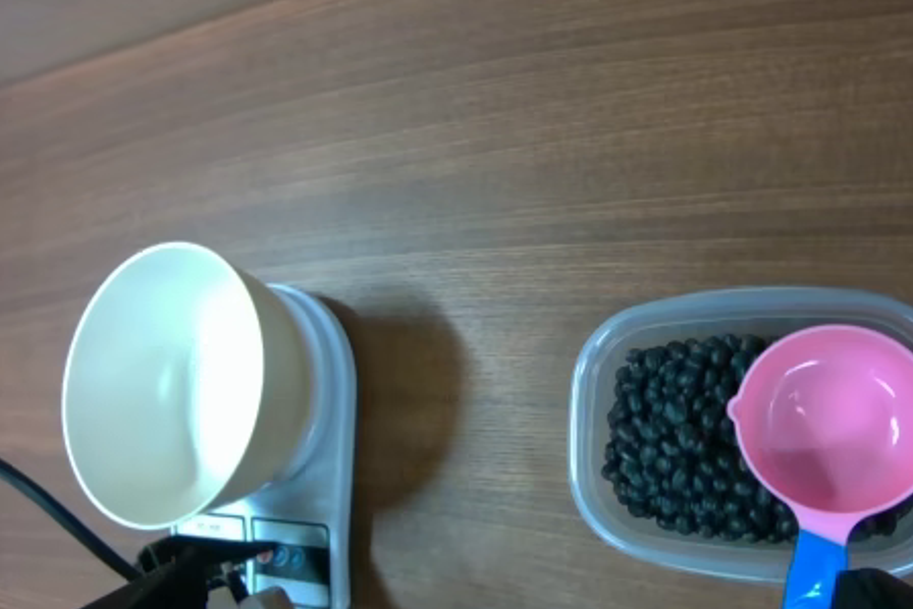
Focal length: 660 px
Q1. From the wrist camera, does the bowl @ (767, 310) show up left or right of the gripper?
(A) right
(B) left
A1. A

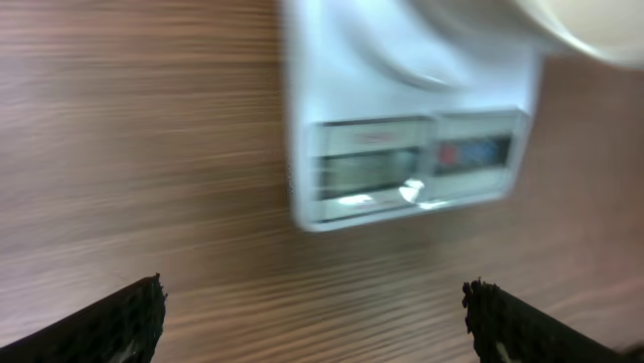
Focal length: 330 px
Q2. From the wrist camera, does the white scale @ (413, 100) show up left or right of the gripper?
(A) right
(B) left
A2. A

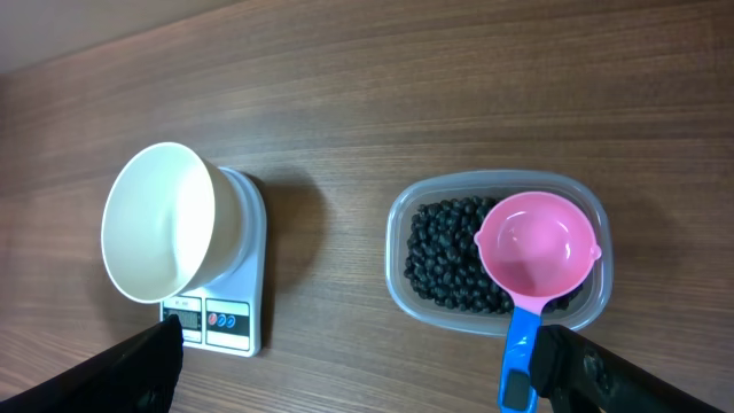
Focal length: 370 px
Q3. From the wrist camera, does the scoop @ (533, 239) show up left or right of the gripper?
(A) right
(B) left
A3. A

